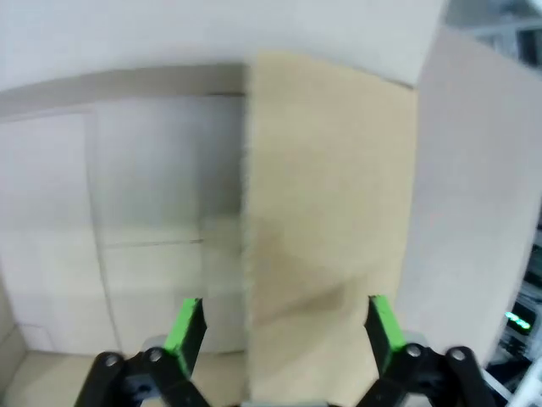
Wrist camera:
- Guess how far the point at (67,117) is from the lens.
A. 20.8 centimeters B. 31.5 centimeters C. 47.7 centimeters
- A.
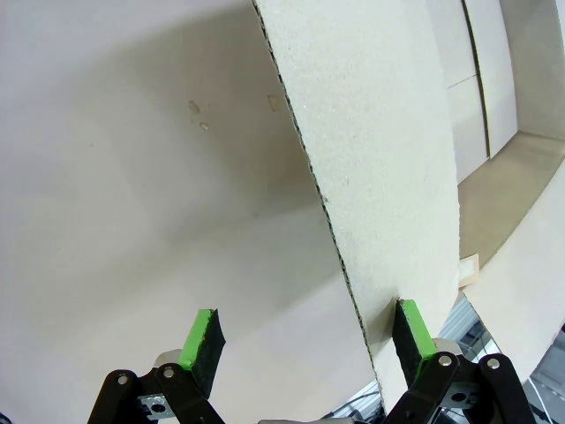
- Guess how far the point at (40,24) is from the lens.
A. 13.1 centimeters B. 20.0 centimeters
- A.
